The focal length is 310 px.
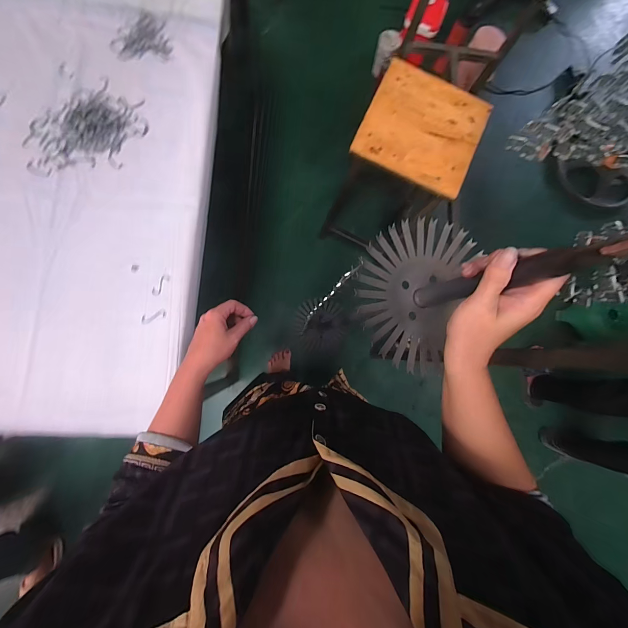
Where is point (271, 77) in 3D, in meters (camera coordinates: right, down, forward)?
(-0.217, -1.214, 1.604)

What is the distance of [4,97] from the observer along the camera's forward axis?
0.554 meters

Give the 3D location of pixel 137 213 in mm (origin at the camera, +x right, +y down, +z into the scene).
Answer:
(-309, -177, 547)

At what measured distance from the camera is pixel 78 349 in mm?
506

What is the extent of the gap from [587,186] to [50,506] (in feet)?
9.022

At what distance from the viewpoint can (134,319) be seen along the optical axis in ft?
1.697

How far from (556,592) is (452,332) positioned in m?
0.188

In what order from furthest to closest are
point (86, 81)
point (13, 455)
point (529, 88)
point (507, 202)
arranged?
1. point (529, 88)
2. point (507, 202)
3. point (13, 455)
4. point (86, 81)

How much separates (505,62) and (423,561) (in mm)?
2738

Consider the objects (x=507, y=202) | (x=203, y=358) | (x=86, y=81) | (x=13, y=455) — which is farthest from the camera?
(x=507, y=202)

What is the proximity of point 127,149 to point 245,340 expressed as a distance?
85.8cm

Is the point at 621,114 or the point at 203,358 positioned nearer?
the point at 203,358

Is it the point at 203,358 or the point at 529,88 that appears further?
the point at 529,88

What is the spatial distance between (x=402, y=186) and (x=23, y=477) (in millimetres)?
1880

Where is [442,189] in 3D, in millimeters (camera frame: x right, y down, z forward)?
(330, -318, 798)

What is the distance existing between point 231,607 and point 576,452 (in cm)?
182.7

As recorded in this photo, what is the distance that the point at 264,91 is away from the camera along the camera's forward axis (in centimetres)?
157.4

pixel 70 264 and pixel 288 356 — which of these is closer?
pixel 70 264

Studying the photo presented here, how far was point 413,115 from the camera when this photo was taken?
814 mm

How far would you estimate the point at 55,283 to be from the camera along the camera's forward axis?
51.2cm

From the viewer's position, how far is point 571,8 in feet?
5.600

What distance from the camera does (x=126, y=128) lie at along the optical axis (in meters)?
0.563

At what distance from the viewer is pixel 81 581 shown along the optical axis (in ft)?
0.647
